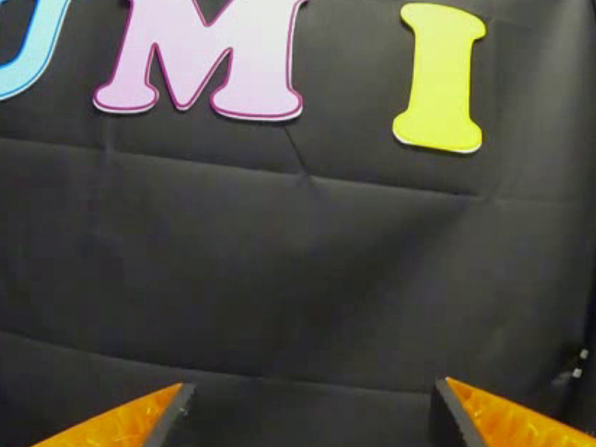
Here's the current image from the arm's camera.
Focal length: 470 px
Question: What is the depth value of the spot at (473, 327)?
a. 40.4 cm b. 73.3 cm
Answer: b

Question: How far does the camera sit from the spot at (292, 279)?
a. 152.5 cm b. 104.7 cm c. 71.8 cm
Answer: c

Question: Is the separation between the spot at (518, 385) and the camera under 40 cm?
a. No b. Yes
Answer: a

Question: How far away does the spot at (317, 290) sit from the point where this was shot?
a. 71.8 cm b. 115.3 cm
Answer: a

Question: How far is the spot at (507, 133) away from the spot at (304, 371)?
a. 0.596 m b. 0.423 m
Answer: a

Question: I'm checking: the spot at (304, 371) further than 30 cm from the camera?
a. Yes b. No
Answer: a

